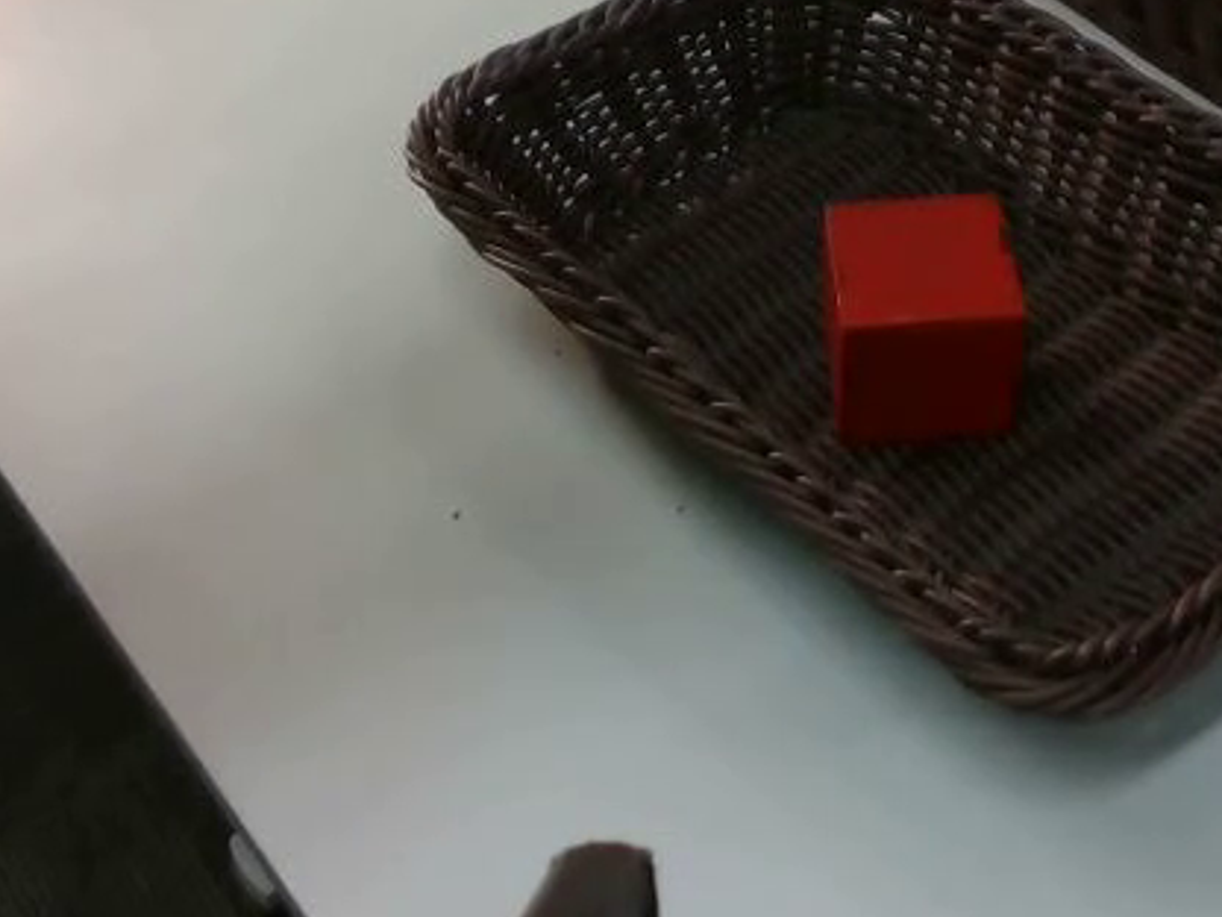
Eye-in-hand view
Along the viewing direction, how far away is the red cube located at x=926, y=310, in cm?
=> Roughly 47.9 cm.
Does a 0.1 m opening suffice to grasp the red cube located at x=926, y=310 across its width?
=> Yes.
